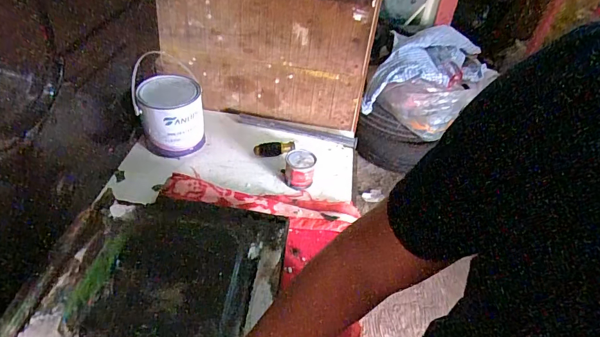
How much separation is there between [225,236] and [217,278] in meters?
0.080

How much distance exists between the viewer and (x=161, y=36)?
3.172 feet

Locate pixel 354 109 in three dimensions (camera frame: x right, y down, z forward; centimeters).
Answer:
(14.7, -16.1, 106.6)

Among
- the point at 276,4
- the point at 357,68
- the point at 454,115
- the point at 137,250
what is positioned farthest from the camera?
the point at 454,115

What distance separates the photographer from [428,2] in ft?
6.658

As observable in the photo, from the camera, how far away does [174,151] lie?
0.961 m

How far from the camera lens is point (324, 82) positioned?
1023mm

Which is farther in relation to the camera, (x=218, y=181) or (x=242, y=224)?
(x=218, y=181)

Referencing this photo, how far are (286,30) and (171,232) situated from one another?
20.80 inches

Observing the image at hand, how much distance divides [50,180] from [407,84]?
4.472 feet

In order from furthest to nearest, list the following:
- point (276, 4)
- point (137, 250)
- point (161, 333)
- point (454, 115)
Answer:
point (454, 115)
point (276, 4)
point (137, 250)
point (161, 333)

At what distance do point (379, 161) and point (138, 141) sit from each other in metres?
1.243

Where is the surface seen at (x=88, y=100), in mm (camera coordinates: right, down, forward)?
(-461, -149, 857)

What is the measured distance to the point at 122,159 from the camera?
922 millimetres

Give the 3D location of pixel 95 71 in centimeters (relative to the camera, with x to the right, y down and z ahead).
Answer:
(-43.5, -20.7, 83.5)

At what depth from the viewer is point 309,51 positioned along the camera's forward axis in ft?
3.171

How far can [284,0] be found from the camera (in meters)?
0.870

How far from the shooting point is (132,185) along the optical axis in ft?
2.901

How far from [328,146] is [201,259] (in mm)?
491

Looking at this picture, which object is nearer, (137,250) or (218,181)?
(137,250)

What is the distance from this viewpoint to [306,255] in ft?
2.556

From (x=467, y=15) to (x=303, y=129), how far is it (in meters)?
1.634
